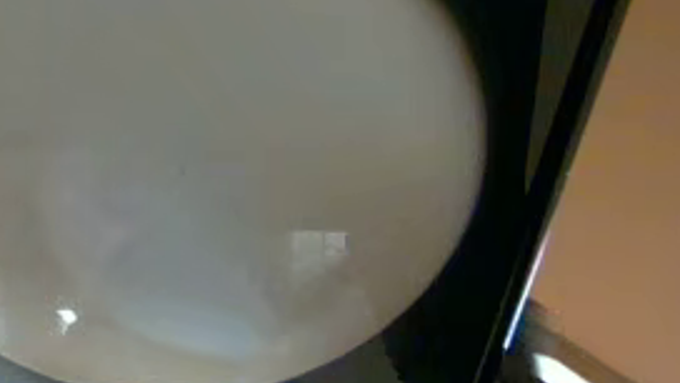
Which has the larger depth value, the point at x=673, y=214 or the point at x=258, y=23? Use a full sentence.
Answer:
For the point at x=673, y=214 versus the point at x=258, y=23, the deeper object is the point at x=673, y=214.
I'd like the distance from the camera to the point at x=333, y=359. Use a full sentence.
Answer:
The z-distance from the camera to the point at x=333, y=359 is 0.091 m.
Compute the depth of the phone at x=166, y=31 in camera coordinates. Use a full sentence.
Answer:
The depth of the phone at x=166, y=31 is 0.069 m.
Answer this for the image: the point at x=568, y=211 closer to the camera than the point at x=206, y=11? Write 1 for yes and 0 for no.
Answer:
0
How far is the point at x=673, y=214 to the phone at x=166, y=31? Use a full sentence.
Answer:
Going straight from the point at x=673, y=214 to the phone at x=166, y=31 covers 0.909 m.
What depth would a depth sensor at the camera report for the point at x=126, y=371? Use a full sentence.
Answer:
In this image, the depth of the point at x=126, y=371 is roughly 0.088 m.
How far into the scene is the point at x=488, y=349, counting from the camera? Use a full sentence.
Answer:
The depth at the point at x=488, y=349 is 0.094 m.
